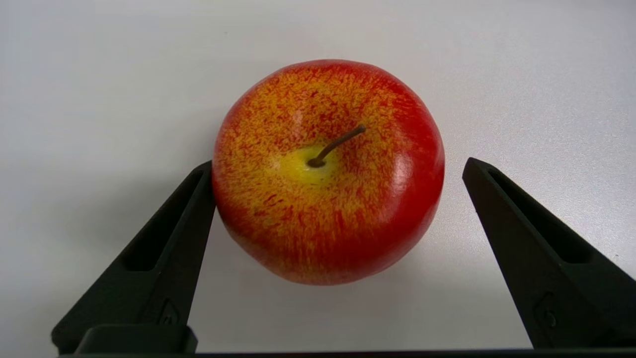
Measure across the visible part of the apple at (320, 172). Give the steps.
Actual span ≈ 7.1 cm
Endpoints: (212, 172), (443, 172)
Span in pixels = 443 - 212 = 231 px
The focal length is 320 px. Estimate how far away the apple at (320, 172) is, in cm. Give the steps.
Distance from the camera = focal length * actual span / span in pixels = 320 * 7.1 / 231 = 9.8 cm
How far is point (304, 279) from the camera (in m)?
0.10
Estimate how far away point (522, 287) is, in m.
0.09
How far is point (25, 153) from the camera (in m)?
0.18
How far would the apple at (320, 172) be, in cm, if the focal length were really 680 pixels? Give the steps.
Distance from the camera = focal length * actual span / span in pixels = 680 * 7.1 / 231 = 20.9 cm
